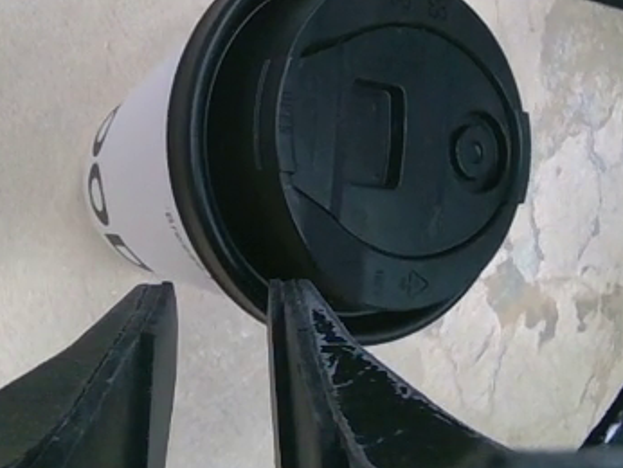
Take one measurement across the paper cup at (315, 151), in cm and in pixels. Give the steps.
True size ≈ 7.8 cm
Edge pixels: (192, 34), (463, 292)
Apparent size = √((463 - 192)² + (292 - 34)²) = 374 px
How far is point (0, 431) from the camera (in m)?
0.08
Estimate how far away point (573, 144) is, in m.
0.38
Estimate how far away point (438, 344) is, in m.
0.32
